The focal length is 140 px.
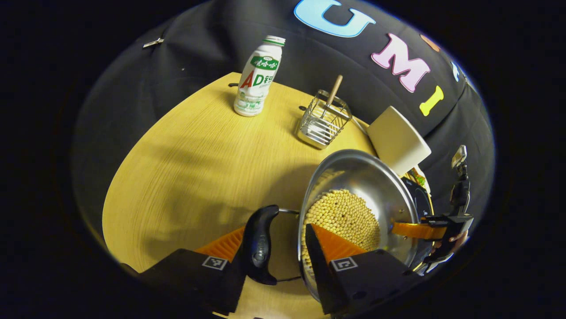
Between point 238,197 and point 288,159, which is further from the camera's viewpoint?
point 288,159

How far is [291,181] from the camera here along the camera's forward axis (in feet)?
0.708

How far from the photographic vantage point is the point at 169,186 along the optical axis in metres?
0.133

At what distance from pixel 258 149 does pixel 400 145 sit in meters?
0.401

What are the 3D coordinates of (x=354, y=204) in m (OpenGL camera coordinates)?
(0.138, -0.091, -0.234)

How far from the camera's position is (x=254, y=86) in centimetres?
21.4

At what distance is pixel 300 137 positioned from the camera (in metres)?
0.279

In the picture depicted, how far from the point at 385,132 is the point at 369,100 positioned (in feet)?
0.971

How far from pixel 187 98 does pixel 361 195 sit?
0.455 meters

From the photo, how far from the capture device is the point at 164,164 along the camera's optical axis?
0.144 metres

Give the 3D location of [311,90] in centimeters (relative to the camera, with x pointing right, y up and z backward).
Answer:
(12.8, 35.6, -53.6)

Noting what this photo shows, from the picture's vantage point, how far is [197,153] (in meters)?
0.179

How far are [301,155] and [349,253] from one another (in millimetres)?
207

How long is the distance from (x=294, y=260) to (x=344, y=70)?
0.700m

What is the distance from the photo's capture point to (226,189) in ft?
0.549

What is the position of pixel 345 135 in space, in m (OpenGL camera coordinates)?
(0.190, 0.093, -0.393)

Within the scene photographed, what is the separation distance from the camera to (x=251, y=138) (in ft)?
0.783

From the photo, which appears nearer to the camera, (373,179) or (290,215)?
(290,215)

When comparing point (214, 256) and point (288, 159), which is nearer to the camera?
point (214, 256)

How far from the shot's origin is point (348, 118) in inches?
8.50

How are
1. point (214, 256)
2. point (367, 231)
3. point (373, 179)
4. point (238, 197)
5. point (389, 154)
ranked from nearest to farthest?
1. point (214, 256)
2. point (238, 197)
3. point (367, 231)
4. point (373, 179)
5. point (389, 154)

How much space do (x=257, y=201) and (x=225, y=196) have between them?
0.041 m

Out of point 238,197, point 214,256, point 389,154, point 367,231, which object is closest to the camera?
point 214,256
